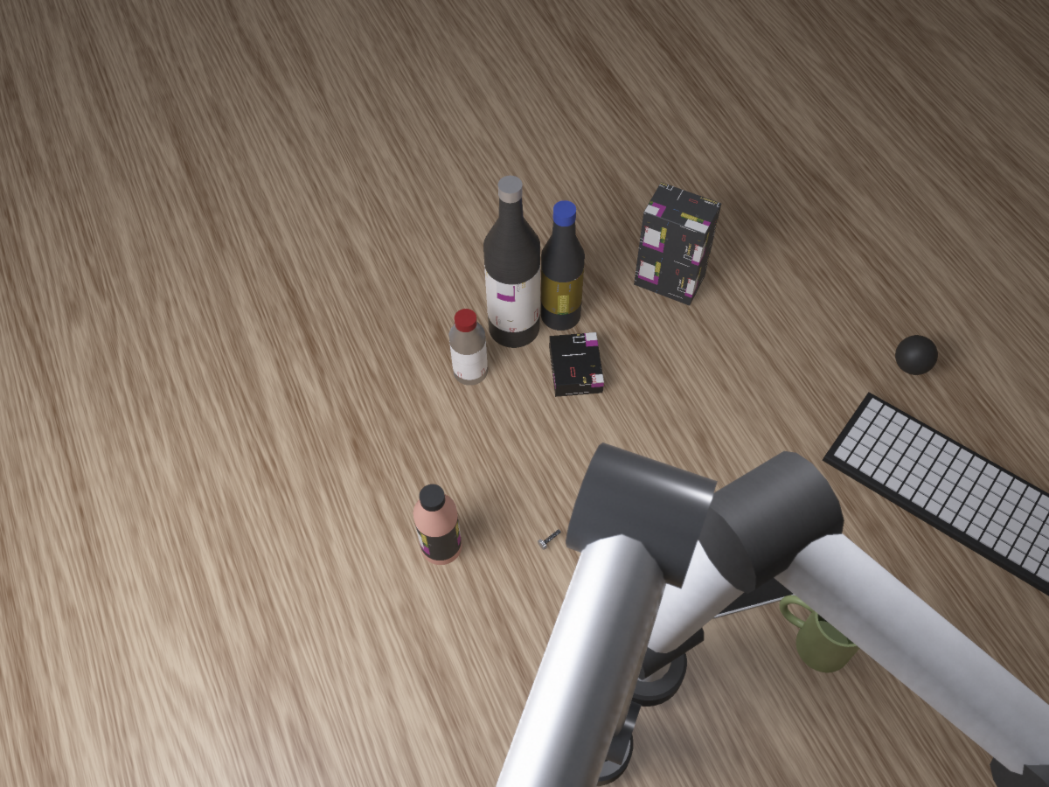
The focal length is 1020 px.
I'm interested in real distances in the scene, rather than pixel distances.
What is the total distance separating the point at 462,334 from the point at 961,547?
70.8cm

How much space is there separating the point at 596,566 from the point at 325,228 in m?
1.151

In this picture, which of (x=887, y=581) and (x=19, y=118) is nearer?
(x=887, y=581)

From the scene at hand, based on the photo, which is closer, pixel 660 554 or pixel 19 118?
pixel 660 554

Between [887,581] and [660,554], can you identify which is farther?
[887,581]

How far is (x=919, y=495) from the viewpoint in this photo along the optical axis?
1339mm

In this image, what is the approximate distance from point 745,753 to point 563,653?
28.41 inches

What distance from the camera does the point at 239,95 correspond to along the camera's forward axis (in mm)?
1771

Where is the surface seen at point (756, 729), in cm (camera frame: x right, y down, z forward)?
(27.4, 39.6, 119.9)

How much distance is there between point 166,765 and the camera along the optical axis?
1183 mm

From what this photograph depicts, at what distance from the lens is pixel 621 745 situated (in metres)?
1.051

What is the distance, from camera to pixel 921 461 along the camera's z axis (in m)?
1.365

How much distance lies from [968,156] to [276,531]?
49.35 inches

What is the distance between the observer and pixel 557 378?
1.422 metres

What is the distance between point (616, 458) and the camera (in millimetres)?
593

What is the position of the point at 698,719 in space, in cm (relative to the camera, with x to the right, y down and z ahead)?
(20.6, 38.6, 120.6)

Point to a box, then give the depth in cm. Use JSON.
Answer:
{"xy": [676, 242], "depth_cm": 142.6}

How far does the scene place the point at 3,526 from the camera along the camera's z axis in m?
1.344
